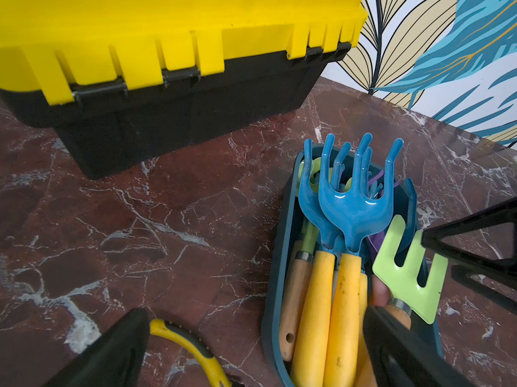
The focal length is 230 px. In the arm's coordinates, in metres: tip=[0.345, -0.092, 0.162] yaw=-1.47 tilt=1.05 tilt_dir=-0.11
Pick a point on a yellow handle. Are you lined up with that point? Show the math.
Yellow handle: pixel (307, 372)
Spot straight below the gripper: (202, 327)
Error right in the image ≈ 0.076 m
Error up in the image ≈ -0.029 m
Image right, in the arm's axes = (cos(yaw), sin(yaw)) = (cos(-1.47), sin(-1.47)) = (0.101, -0.995)
Image up, in the arm's axes = (-sin(yaw), cos(yaw)) = (0.995, 0.101)
Move = error right × image right + error up × image up = 0.076 × (0.101, -0.995) + (-0.029) × (0.995, 0.101) = (-0.021, -0.079) m
Goal = tip + move = (0.345, -0.092) + (-0.021, -0.079) = (0.324, -0.171) m
Distance to move = √((-0.021)² + (-0.079)²) = 0.082 m
Lined up (within 0.02 m)? 0.082 ≥ 0.02, so no
